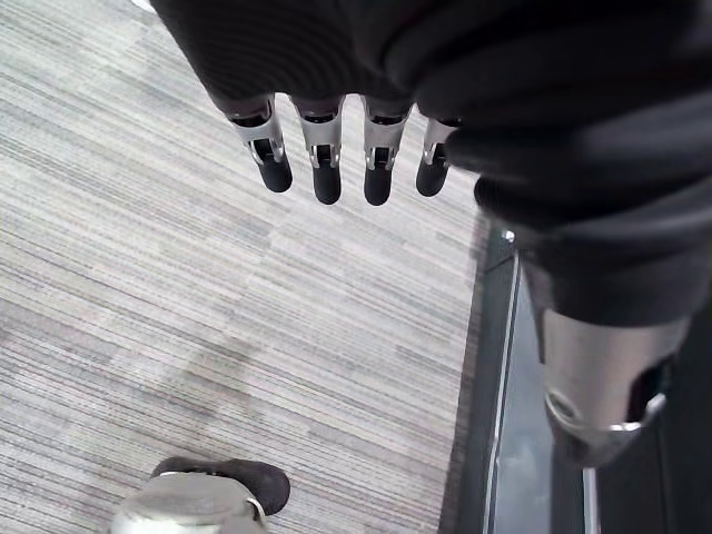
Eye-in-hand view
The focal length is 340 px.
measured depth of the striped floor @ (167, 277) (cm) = 56.3
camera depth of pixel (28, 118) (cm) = 59.3
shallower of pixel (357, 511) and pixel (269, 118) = pixel (269, 118)
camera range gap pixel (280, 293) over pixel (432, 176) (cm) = 45.7
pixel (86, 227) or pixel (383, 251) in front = pixel (86, 227)
